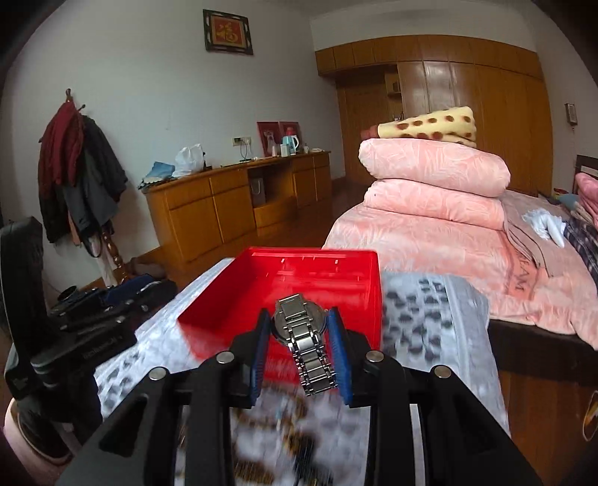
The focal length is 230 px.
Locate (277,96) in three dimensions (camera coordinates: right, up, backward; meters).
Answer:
(-0.283, 2.042, -2.443)

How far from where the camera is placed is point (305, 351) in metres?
0.10

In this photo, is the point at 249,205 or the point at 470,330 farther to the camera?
the point at 249,205

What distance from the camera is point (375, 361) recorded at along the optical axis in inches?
2.67

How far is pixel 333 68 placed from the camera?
2767 mm

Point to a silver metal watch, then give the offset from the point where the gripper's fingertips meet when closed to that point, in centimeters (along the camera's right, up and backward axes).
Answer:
(304, 344), offset (0.1, -0.5, 2.8)

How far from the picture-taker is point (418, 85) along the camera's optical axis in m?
2.18

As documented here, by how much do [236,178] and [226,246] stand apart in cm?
56.6

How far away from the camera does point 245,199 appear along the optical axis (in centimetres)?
189.0

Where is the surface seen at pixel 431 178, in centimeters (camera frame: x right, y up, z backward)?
(50.2, 29.2, -73.7)

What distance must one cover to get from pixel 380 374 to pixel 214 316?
32.2cm

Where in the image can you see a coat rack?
(78, 176)

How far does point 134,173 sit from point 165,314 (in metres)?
1.70

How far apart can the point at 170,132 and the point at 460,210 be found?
216.0 cm

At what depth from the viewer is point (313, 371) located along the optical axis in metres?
0.09

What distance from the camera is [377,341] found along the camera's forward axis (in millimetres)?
210

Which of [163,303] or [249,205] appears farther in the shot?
[249,205]

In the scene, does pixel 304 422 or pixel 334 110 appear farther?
pixel 334 110

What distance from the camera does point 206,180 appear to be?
155.6 centimetres
